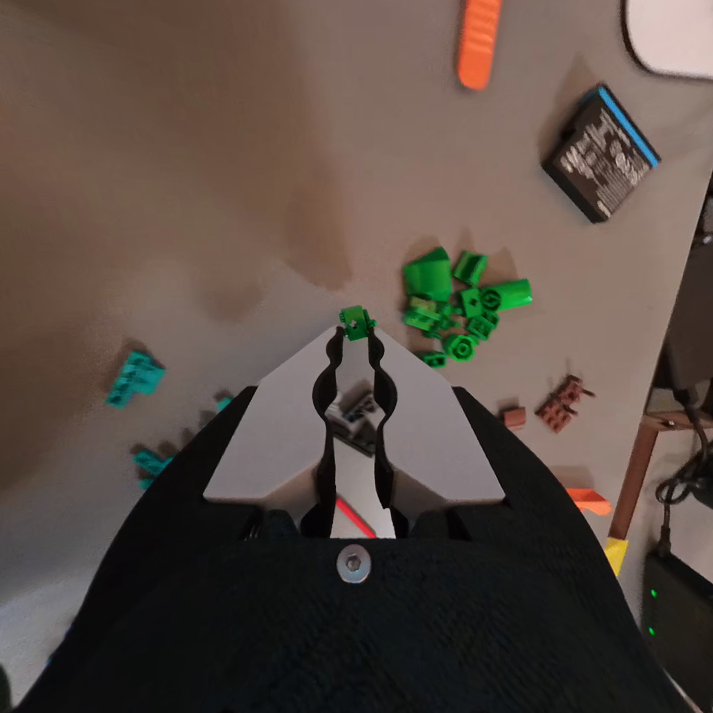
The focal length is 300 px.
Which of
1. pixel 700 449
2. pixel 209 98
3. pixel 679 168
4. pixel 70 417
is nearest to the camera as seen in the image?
pixel 209 98

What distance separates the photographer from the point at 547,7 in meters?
0.149

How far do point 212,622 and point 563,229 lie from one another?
0.758ft

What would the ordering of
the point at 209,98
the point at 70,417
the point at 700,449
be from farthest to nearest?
the point at 700,449 > the point at 70,417 > the point at 209,98

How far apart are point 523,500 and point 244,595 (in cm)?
5.6

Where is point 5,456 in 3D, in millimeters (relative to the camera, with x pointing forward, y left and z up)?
(157, 184, -53)

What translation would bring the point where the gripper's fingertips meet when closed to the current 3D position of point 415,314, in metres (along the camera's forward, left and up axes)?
(0.013, -0.033, 0.010)

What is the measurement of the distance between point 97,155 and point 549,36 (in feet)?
0.743

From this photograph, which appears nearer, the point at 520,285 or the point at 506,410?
the point at 520,285

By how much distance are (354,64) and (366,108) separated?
0.018 metres

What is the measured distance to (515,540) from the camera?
0.057 m

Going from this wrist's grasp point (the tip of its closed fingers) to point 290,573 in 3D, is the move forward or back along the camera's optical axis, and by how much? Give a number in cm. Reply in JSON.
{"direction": "back", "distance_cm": 10.4}

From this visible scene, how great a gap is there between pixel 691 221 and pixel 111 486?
15.46 inches

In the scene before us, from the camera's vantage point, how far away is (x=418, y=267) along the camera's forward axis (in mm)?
164

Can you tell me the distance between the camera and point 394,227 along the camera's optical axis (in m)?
0.163

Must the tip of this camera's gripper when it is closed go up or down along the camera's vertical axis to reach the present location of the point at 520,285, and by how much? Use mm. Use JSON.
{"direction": "up", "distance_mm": 27}

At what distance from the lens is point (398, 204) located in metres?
0.161

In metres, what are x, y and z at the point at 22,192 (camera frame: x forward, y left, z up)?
(0.131, 0.147, 0.072)

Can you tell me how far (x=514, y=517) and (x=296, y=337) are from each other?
13.4 cm

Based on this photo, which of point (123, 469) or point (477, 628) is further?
point (123, 469)

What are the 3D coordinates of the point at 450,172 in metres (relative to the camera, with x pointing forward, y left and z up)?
(0.161, -0.050, 0.099)

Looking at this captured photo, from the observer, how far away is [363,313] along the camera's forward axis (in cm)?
14.8

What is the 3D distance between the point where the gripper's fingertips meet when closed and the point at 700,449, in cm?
31.7

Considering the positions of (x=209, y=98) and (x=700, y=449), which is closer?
(x=209, y=98)

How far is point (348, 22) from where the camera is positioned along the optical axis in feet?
0.448

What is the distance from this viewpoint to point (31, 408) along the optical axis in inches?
6.05

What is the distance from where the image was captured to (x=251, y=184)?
0.146 meters
